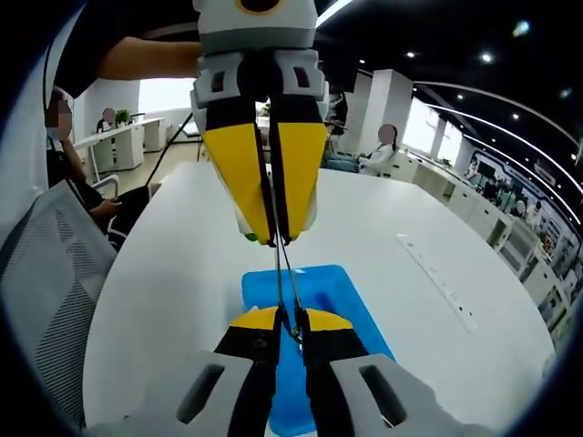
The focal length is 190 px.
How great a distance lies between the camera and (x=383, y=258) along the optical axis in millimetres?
338

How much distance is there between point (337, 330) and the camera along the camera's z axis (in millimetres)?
80

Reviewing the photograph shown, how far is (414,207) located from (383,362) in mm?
712

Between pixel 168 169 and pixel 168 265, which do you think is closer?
pixel 168 265

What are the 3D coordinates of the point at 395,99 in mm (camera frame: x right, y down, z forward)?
(2144, -2562, 3000)

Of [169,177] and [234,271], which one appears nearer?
[234,271]

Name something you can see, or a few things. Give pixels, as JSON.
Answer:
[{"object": "tweezers", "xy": [278, 274]}]

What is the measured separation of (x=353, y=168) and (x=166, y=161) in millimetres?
2899

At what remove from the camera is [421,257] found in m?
0.359

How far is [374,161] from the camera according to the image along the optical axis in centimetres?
186.5

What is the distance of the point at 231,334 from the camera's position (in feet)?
0.232

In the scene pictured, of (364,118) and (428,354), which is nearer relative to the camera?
(428,354)

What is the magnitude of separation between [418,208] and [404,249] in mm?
341

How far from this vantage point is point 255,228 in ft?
0.214

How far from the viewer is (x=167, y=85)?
2700 mm

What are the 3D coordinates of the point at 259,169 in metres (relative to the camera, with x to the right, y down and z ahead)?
(-0.012, -0.019, 0.067)

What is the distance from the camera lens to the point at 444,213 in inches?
25.69

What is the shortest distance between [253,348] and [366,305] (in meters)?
0.225
